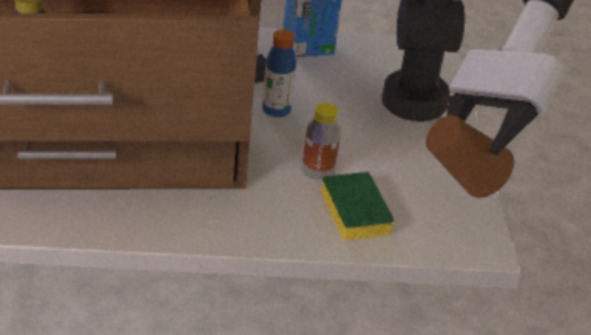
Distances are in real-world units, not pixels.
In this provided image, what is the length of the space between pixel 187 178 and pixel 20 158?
21.7cm

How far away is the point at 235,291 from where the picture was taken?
2.451 meters

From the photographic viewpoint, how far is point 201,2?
1294 millimetres

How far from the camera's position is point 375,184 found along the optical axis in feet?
4.551

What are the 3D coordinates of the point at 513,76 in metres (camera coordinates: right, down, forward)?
(0.257, -0.107, 1.262)

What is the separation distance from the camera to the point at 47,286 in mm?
2402

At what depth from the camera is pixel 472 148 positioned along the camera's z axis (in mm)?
1247

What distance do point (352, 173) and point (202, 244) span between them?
0.761 feet

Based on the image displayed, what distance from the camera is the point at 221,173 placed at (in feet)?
4.467

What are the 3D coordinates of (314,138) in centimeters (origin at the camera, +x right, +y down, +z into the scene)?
(2.4, -3.8, 139.0)

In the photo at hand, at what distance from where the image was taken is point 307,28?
64.63 inches

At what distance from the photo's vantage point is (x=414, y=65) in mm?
1525
